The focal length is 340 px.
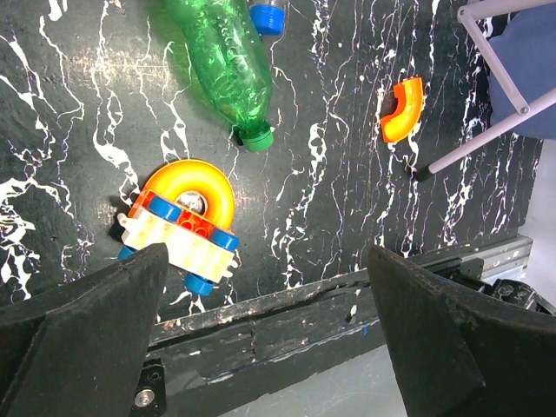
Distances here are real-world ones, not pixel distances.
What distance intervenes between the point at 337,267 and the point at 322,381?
18.5 centimetres

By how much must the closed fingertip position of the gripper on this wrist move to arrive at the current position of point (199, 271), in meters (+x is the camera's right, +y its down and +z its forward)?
(-0.064, 0.036, 0.159)

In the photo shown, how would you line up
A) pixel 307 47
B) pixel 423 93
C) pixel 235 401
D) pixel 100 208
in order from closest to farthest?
pixel 100 208 → pixel 307 47 → pixel 235 401 → pixel 423 93

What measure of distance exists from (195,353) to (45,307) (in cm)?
34.2

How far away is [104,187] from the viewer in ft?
0.96

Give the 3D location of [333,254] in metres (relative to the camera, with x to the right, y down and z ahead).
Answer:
(0.081, 0.058, 0.451)

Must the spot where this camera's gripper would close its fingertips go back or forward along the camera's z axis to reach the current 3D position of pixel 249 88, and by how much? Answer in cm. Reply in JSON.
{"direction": "forward", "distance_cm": 13.3}

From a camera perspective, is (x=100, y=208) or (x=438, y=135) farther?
(x=438, y=135)

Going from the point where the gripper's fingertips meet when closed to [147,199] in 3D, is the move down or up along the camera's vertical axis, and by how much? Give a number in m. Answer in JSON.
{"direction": "up", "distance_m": 0.028}

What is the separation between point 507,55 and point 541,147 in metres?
0.30

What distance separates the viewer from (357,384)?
55.2 cm

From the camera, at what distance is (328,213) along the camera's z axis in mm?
429

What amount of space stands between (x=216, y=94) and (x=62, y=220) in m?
0.17

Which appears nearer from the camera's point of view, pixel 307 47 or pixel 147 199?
pixel 147 199

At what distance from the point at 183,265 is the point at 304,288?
194 mm

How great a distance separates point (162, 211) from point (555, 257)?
823 mm

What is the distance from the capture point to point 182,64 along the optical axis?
0.986 ft

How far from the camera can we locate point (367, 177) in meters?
0.45

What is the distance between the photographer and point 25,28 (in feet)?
0.79

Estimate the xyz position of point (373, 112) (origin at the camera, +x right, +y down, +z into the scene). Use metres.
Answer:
(0.127, -0.124, 0.426)

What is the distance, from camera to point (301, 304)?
451 mm

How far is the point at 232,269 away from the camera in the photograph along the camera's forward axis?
378 mm

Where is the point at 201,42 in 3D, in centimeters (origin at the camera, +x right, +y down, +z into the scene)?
(-5.3, -12.9, 25.9)

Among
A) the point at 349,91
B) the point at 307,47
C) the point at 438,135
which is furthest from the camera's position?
the point at 438,135

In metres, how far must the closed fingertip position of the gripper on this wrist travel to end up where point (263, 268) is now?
0.26

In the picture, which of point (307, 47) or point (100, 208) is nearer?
point (100, 208)

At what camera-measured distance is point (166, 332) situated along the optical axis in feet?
1.19
